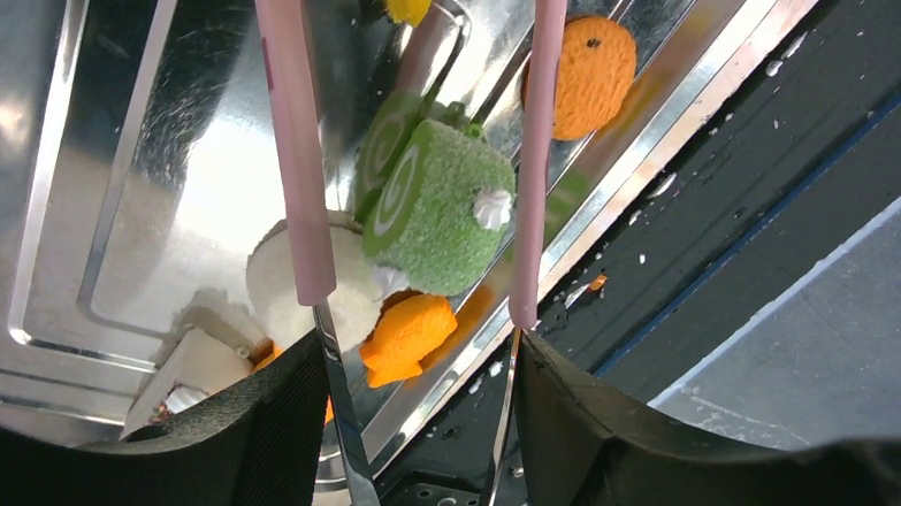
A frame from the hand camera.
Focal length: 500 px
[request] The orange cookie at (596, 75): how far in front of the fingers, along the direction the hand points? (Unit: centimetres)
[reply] 8.6 centimetres
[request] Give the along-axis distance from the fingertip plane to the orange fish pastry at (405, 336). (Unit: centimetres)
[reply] 4.1 centimetres
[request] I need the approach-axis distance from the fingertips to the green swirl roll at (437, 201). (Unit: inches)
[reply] 1.4 inches
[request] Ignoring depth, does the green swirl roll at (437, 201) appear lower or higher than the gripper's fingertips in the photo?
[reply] Higher
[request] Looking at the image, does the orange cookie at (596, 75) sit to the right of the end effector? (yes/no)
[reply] Yes
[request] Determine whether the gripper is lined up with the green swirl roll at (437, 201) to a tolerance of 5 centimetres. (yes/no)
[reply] Yes
